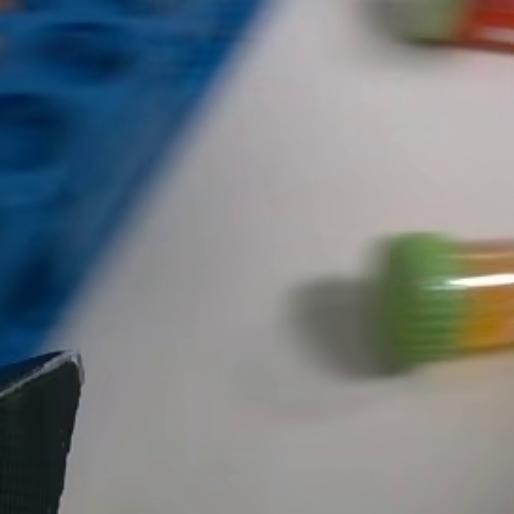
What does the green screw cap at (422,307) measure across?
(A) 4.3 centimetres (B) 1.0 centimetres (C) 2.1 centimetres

C

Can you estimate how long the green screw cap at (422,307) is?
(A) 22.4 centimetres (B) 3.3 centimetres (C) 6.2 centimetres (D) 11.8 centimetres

B

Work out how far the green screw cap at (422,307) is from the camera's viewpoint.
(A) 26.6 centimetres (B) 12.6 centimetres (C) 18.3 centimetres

C

